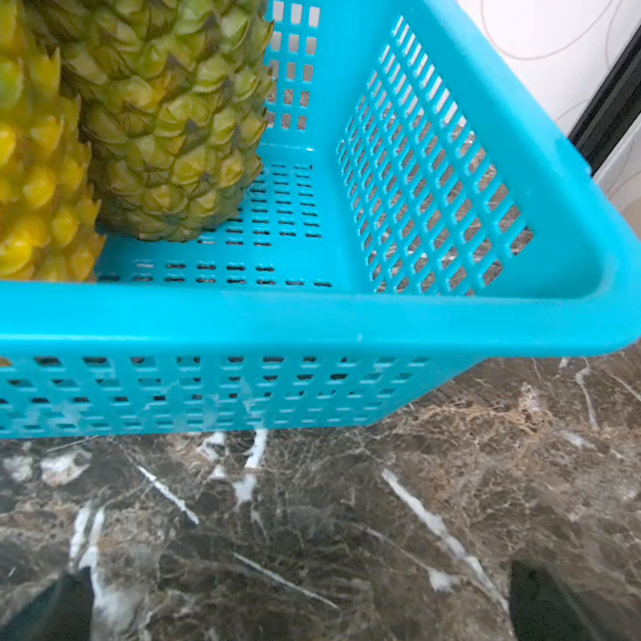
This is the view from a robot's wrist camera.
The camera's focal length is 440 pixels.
[request] how far are the fingertips from the turquoise perforated plastic basket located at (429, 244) in centimetres? Digits only.
[reply] 13.9
